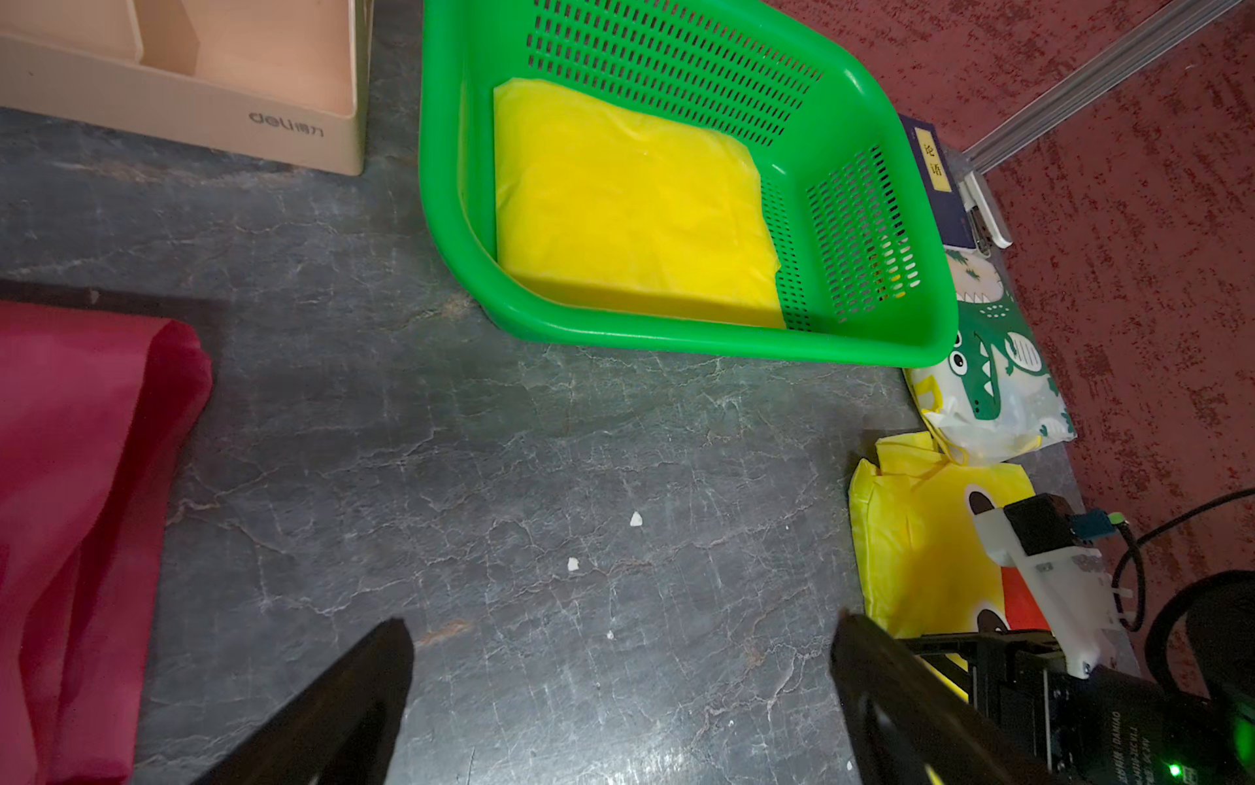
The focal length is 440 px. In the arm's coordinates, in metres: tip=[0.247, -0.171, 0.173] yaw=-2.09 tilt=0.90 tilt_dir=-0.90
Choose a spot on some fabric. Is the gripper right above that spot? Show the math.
Fabric: at (106, 383)
Where the gripper would land: (491, 590)
Gap right in the picture: about -0.153 m
Gap up in the picture: about 0.072 m
Picture right, in the arm's axes = (cos(yaw), sin(yaw)) = (cos(-2.09), sin(-2.09)) = (-0.496, -0.868)
Picture up, in the arm's axes = (-sin(yaw), cos(yaw)) = (0.868, -0.496)
Move = gap right * picture right + gap up * picture up = -0.153 * (-0.496, -0.868) + 0.072 * (0.868, -0.496) = (0.138, 0.097) m
New position = tip + move = (0.247, -0.171) + (0.138, 0.097) = (0.385, -0.074) m
Distance to move = sqrt(0.138^2 + 0.097^2) = 0.169 m
Lined up (within 0.02 m)? 0.169 >= 0.02, so no
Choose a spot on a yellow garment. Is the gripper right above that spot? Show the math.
Yellow garment: at (629, 197)
Where the gripper would land: (491, 590)
Gap right in the picture: about 0.068 m
Gap up in the picture: about 0.244 m
Picture right, in the arm's axes = (cos(yaw), sin(yaw)) = (cos(-2.09), sin(-2.09)) = (-0.496, -0.868)
Picture up, in the arm's axes = (-sin(yaw), cos(yaw)) = (0.868, -0.496)
Move = gap right * picture right + gap up * picture up = 0.068 * (-0.496, -0.868) + 0.244 * (0.868, -0.496) = (0.178, -0.180) m
New position = tip + move = (0.247, -0.171) + (0.178, -0.180) = (0.425, -0.351) m
Distance to move = sqrt(0.178^2 + (-0.180)^2) = 0.253 m
Lined up (within 0.02 m)? 0.253 >= 0.02, so no
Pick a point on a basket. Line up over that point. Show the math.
Basket: at (712, 63)
Where the gripper would land: (491, 590)
Gap right in the picture: about 0.120 m
Gap up in the picture: about 0.352 m
Picture right, in the arm's axes = (cos(yaw), sin(yaw)) = (cos(-2.09), sin(-2.09)) = (-0.496, -0.868)
Picture up, in the arm's axes = (-sin(yaw), cos(yaw)) = (0.868, -0.496)
Move = gap right * picture right + gap up * picture up = 0.120 * (-0.496, -0.868) + 0.352 * (0.868, -0.496) = (0.246, -0.279) m
New position = tip + move = (0.247, -0.171) + (0.246, -0.279) = (0.493, -0.450) m
Distance to move = sqrt(0.246^2 + (-0.279)^2) = 0.372 m
Already lined up (within 0.02 m)? 0.372 >= 0.02, so no
